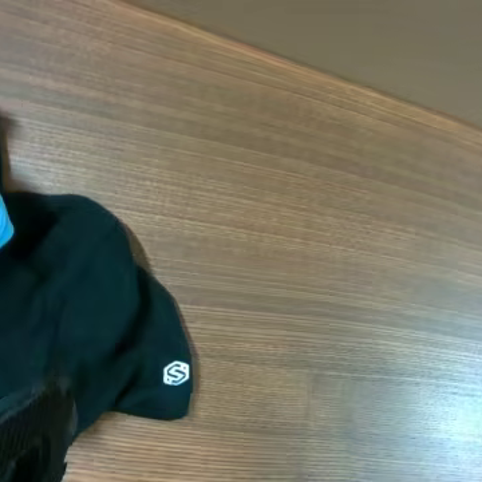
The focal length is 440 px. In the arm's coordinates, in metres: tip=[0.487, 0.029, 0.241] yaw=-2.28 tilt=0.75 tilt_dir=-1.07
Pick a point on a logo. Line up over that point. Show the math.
Logo: at (177, 372)
Where the gripper would land: (183, 360)
Gap right in the picture ≈ -0.003 m
Gap up in the picture ≈ -0.009 m
Picture right, in the arm's axes = (cos(yaw), sin(yaw)) = (cos(-2.28), sin(-2.28)) = (-0.651, -0.759)
Picture up, in the arm's axes = (-sin(yaw), cos(yaw)) = (0.759, -0.651)
Move = gap right · picture right + gap up · picture up = -0.003 · (-0.651, -0.759) + (-0.009) · (0.759, -0.651) = (-0.005, 0.008) m
Goal = tip + move = (0.487, 0.029) + (-0.005, 0.008) = (0.482, 0.037) m
Distance to move = √((-0.005)² + 0.008²) = 0.009 m
Already lined up (within 0.02 m)? 0.009 < 0.02, so yes
